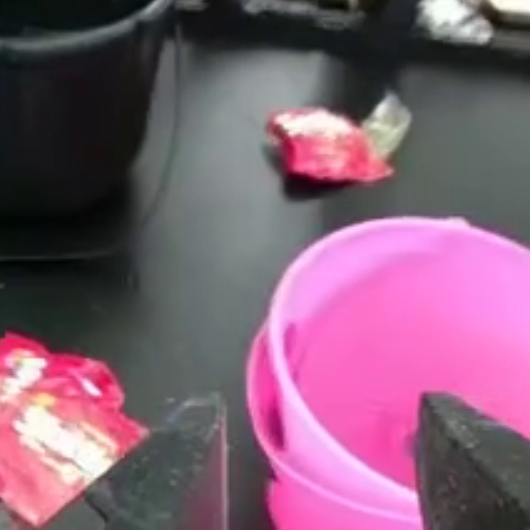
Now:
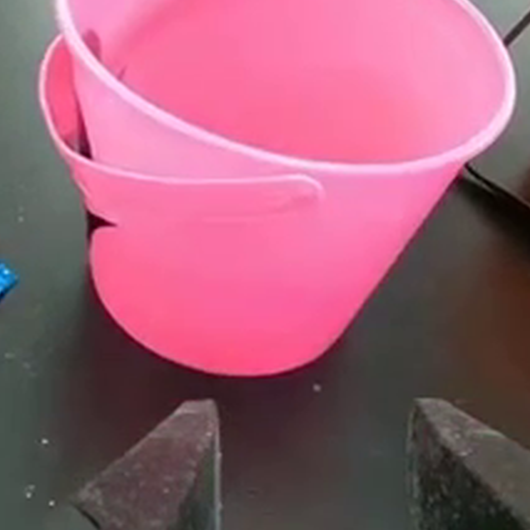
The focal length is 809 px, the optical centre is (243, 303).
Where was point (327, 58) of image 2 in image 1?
[481, 334]
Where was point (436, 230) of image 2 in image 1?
out of view
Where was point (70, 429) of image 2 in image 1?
out of view
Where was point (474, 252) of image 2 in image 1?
out of view
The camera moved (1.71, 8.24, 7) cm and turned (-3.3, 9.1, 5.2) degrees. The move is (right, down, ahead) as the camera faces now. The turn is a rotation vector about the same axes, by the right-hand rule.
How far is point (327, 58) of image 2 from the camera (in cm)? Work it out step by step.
Match in image 1: (481, 334)
Lens distortion: small
Corrected for the turn = (481, 334) rotated by (3.3, -9.1, -5.2) degrees = (346, 272)
Shift in y = 272 − 58 = 214 px
Pixels from centre = 272 − 303 = -31 px
Depth = (focal length × move down − pixels from centre × move ahead) / shift = (809 × 8.24 − (-31) × 7) / 214 = (6666.16 − (-217)) / 214 = 6883.16 / 214 = 32.2 cm
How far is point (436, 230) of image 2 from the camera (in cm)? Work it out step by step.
Match in image 1: out of view, so can't triangulate
Depth ≈ 38.0 cm
